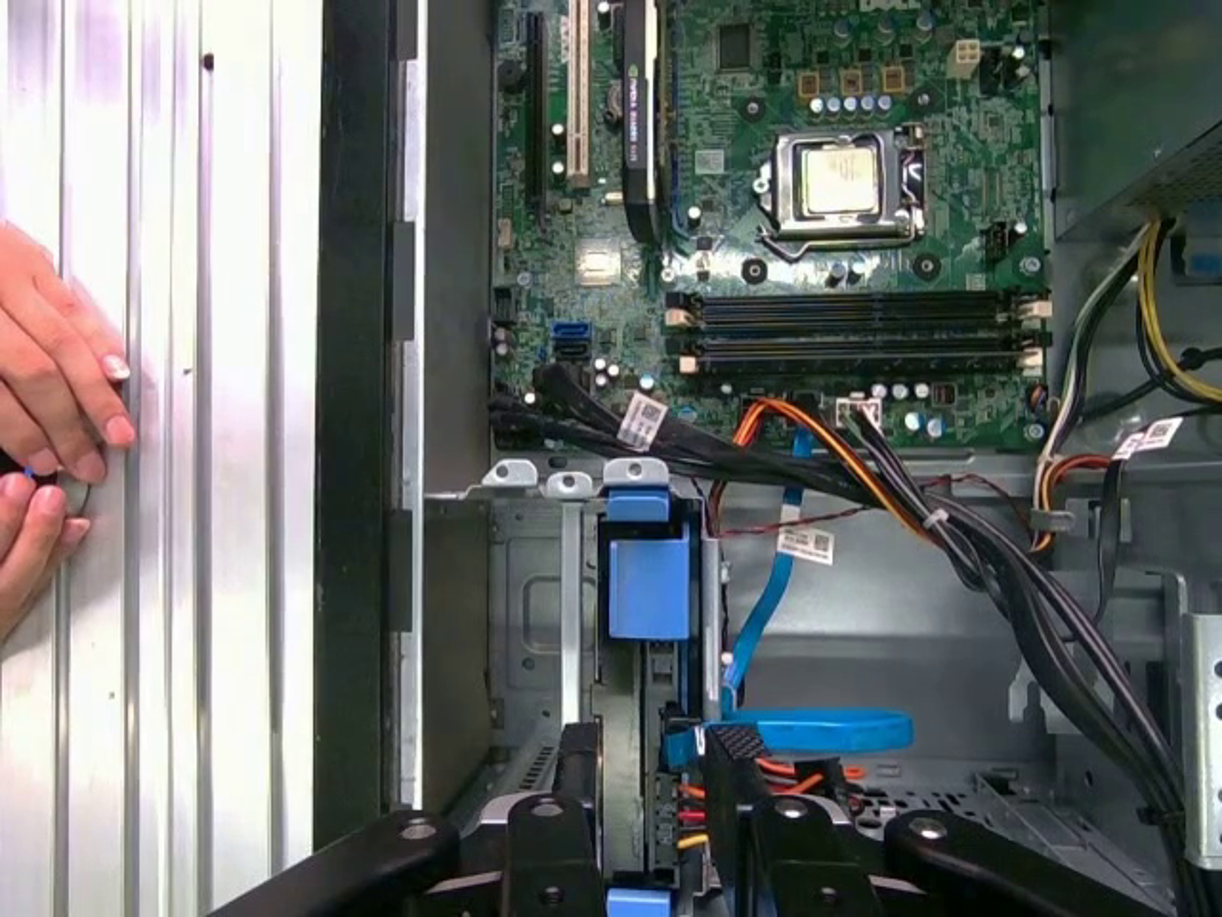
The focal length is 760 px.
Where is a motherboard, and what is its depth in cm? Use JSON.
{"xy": [778, 199], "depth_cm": 33.8}
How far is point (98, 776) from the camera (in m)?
0.390
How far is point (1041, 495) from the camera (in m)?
0.310
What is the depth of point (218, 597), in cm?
38.6
